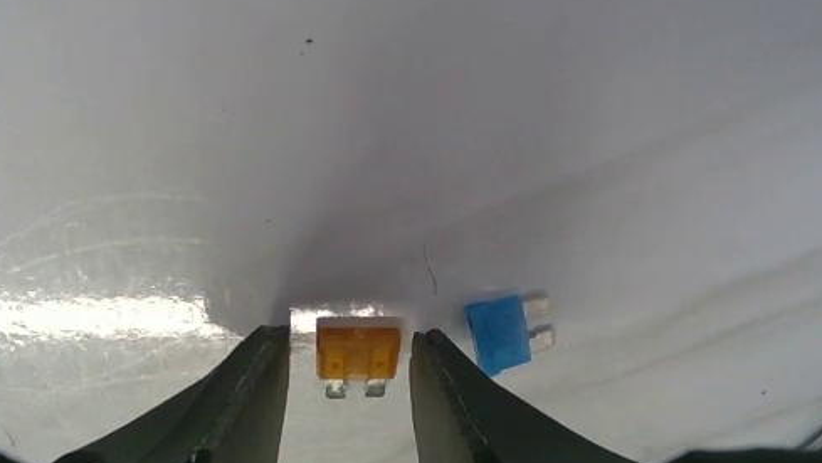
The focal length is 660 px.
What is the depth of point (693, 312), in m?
0.15
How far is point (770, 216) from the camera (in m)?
0.14
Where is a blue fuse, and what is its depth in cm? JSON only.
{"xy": [503, 334], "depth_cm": 15.0}
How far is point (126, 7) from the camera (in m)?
0.12
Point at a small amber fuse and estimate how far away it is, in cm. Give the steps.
Position in the image: (358, 349)
Opposite edges: (316, 350), (399, 350)
Size in the image = 399 − 316 = 83 px
Real size ≈ 1.8 cm
Distance = focal length × real size / size in the image = 660 × 1.8 / 83 = 14.3 cm
